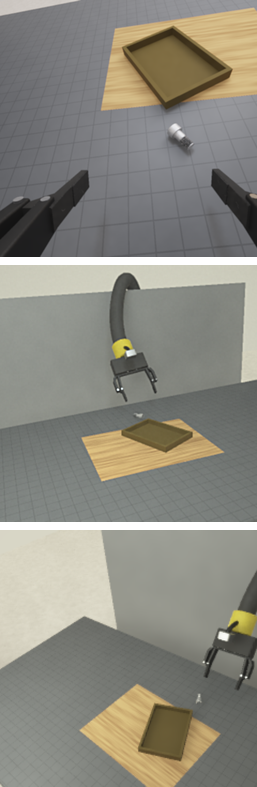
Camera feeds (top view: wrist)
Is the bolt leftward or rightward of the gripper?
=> I'm going with right.
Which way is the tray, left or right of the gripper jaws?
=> It's right for the tray.
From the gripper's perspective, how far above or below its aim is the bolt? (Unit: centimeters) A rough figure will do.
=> Estimate: 2cm up.
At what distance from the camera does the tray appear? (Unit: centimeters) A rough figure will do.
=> It's about 28cm away.
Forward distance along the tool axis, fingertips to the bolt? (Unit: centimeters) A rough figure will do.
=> Estimated 6cm.
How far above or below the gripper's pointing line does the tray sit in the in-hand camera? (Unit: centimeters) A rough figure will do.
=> Estimate: 13cm up.
